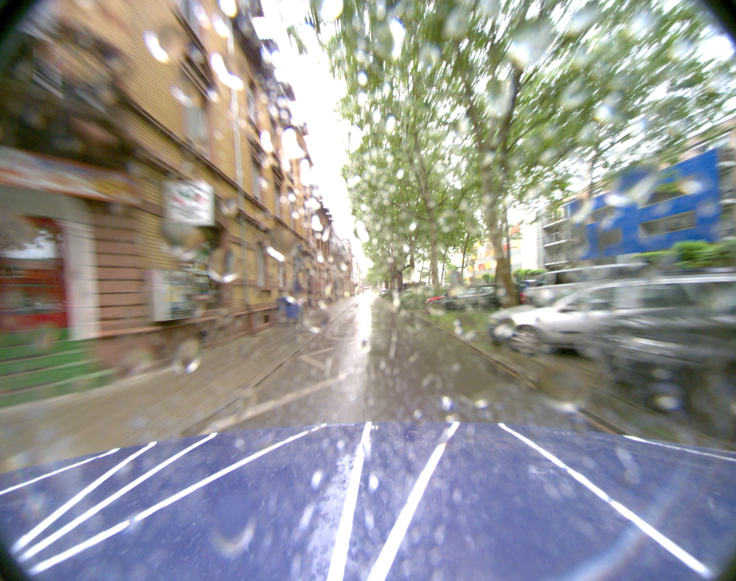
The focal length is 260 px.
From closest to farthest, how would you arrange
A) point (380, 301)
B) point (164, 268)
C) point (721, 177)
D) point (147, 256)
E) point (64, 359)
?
point (64, 359) → point (147, 256) → point (164, 268) → point (380, 301) → point (721, 177)

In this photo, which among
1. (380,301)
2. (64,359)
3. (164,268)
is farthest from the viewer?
(380,301)

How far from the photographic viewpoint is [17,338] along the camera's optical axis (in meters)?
4.43

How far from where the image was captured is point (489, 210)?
8.94 metres

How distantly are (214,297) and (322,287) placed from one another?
1667cm

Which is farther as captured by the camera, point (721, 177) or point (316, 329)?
point (721, 177)

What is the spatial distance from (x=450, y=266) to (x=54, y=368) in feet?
261

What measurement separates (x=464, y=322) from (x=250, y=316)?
706 centimetres

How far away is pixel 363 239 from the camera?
48.0 meters

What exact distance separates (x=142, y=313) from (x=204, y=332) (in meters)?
1.78

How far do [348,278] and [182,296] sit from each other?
47.3m

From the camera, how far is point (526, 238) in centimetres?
4562

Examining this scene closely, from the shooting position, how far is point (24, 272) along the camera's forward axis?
4519mm

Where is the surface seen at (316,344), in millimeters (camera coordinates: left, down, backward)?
(1701, 1626, -8233)

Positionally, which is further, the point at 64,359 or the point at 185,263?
the point at 185,263

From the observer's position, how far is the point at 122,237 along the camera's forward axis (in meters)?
4.63

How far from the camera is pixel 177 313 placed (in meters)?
5.39

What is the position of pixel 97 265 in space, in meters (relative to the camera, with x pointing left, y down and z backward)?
(4.62, -0.47, -4.39)

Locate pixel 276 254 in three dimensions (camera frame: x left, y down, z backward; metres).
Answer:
(4.45, -1.83, -12.33)

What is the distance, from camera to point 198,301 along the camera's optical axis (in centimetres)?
688

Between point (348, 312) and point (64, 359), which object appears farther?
point (348, 312)

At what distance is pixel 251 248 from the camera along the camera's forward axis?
980 cm

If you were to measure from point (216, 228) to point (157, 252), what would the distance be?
9.19 feet
